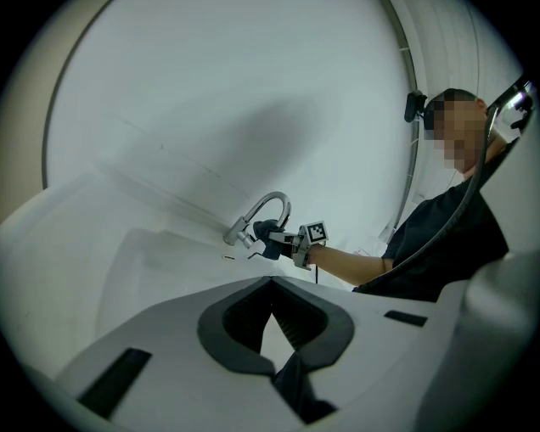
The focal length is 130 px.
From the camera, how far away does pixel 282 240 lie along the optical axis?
0.403 metres

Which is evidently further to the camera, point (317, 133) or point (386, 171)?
point (386, 171)

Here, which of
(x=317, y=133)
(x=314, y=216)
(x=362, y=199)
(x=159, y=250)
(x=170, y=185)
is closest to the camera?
(x=159, y=250)

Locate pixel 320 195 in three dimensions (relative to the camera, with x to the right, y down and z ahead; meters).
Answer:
(0.258, -0.104, 0.624)

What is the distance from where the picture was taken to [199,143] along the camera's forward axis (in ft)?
0.966

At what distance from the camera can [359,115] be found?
45.7cm

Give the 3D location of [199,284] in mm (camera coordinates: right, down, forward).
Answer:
(-198, 196, 311)

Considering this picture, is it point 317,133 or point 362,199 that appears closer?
point 317,133

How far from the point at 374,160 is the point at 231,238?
1047 millimetres

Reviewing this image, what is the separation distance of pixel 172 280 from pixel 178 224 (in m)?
0.155

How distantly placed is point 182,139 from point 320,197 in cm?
61.9

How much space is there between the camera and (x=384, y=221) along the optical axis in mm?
1894

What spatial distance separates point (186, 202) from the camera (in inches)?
14.14

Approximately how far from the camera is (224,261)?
0.407 meters

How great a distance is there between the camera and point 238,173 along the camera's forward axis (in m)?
0.390

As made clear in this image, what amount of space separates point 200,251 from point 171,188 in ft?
0.678

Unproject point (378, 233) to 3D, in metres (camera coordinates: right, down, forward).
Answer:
(2.218, 0.372, 2.151)

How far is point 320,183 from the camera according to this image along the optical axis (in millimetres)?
577

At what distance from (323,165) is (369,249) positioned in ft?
2.758

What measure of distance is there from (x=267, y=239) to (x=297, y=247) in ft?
0.340

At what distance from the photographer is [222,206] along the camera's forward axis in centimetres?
42.7

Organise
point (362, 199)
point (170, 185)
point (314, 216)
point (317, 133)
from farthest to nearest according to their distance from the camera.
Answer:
point (362, 199) → point (314, 216) → point (317, 133) → point (170, 185)

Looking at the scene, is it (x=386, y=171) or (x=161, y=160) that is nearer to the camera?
(x=161, y=160)
